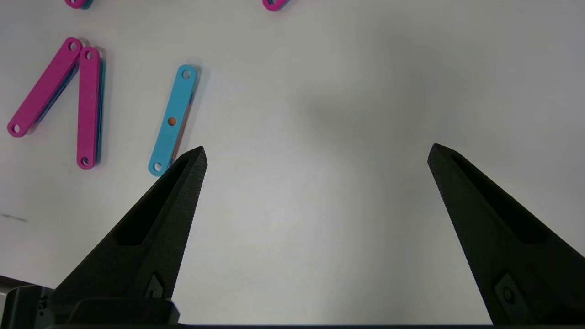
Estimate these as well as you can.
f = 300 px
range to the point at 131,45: 32 cm.
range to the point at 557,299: 7 cm.
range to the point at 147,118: 32 cm.
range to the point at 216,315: 33 cm.
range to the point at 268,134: 31 cm.
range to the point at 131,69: 32 cm.
